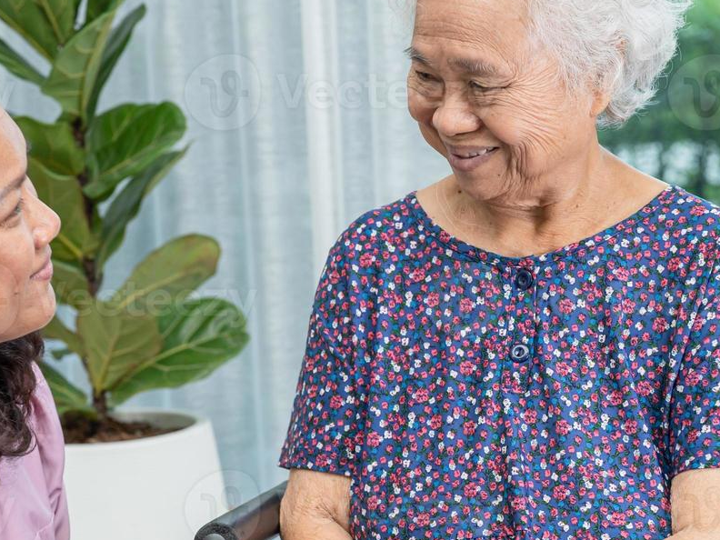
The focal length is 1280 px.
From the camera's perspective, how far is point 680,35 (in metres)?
2.55

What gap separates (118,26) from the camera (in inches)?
93.1

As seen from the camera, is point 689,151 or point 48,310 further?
point 689,151

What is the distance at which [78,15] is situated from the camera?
251 centimetres

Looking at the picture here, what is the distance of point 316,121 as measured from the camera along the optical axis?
2604 millimetres

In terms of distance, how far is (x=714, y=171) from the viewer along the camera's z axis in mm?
2580

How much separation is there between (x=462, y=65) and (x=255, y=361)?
137cm

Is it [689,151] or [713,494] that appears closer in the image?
[713,494]

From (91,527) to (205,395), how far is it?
1.92ft

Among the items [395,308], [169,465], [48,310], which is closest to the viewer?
[48,310]

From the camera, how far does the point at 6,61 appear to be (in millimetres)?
2241

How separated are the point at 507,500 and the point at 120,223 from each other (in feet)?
3.62

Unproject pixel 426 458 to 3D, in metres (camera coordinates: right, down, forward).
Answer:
(0.08, 0.22, 1.52)

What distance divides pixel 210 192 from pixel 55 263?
19.9 inches

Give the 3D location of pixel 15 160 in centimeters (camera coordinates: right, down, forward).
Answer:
(-35, -11, 127)

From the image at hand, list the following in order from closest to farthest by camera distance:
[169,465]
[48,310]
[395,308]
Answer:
[48,310], [395,308], [169,465]

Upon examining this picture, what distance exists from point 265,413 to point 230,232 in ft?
1.29

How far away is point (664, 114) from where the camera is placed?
2.58 m

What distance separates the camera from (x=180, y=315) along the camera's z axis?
7.51 ft

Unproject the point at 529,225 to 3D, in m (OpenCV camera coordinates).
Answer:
(0.21, -0.05, 1.58)

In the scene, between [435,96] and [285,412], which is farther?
[285,412]

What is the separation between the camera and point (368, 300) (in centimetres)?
161

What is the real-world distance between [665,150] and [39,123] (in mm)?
1228
